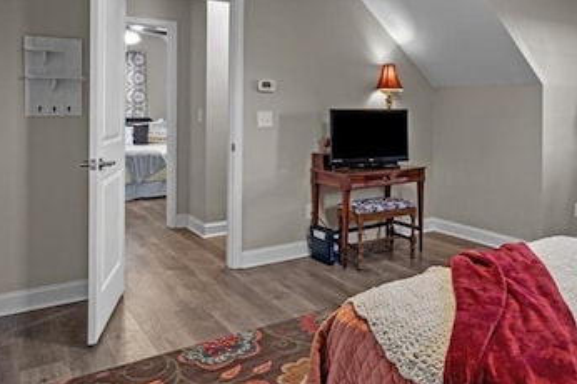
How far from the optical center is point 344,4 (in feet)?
14.3

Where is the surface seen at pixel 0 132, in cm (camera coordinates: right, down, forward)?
(-164, -36, 322)

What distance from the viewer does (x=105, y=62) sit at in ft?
9.44

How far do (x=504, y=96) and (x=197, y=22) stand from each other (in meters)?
3.14

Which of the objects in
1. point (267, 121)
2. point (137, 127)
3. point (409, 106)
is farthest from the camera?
point (137, 127)

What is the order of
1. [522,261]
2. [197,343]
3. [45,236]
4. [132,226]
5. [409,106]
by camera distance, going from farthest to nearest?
[132,226] > [409,106] > [45,236] > [197,343] > [522,261]

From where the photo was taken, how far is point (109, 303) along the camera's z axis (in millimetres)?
3172

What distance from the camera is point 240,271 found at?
4.07m

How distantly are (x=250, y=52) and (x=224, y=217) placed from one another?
188cm

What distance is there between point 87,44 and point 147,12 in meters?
2.14

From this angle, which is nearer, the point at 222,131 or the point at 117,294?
the point at 117,294

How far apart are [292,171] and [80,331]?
1.91 m

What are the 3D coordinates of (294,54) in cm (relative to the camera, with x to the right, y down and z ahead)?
(6, -114, 416)

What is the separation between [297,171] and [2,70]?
2.14 metres

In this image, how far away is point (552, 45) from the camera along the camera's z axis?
4009mm

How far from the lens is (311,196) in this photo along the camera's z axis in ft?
14.4

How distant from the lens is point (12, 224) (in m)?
3.32

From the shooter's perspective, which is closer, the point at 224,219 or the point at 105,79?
the point at 105,79

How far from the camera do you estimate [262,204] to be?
4.20 m

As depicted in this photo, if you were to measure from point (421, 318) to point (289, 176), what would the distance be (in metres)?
2.97

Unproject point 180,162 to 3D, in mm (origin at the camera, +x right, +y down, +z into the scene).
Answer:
(-1100, -330, 5608)

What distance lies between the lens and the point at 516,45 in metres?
3.82

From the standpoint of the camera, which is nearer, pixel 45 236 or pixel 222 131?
pixel 45 236
